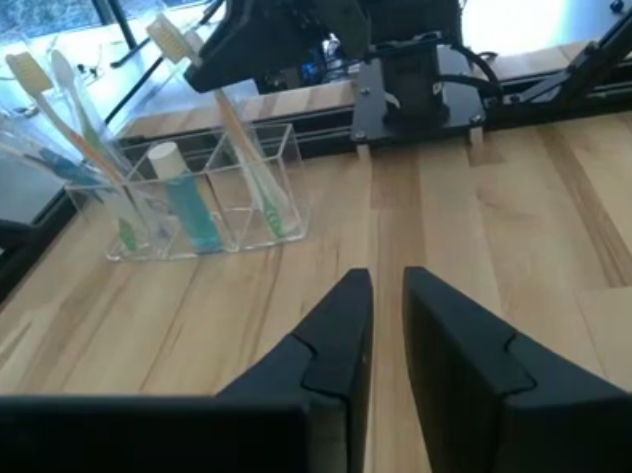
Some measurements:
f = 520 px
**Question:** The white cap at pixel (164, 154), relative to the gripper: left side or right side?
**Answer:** My answer: left.

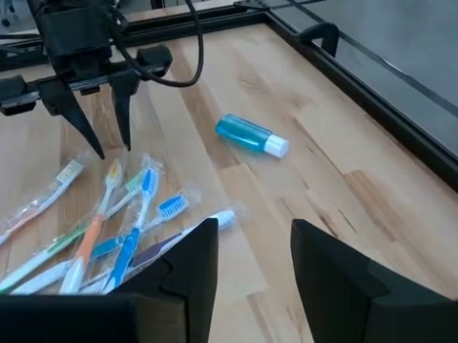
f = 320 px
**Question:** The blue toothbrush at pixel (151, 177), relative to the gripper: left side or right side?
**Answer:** My answer: left.

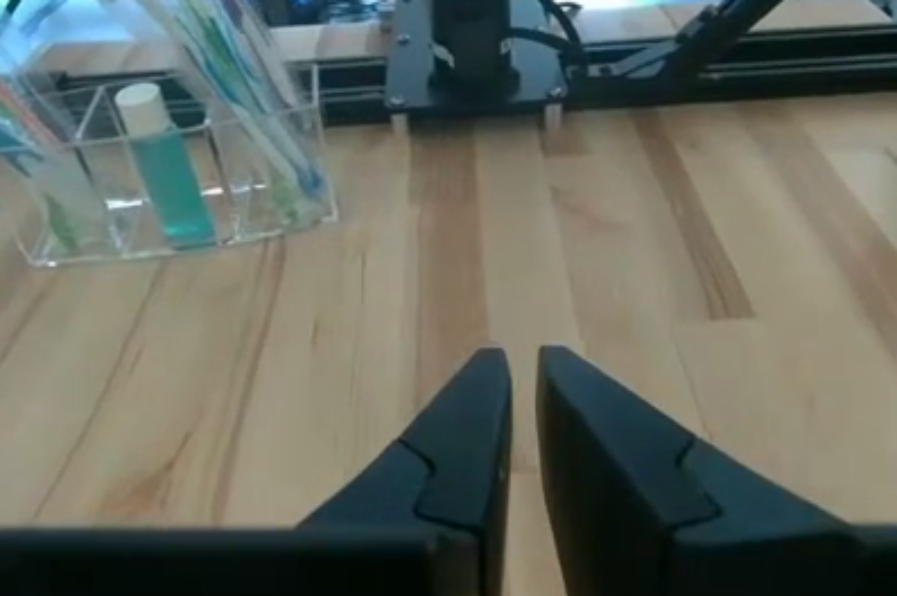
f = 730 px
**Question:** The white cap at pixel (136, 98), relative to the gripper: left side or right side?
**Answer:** My answer: left.

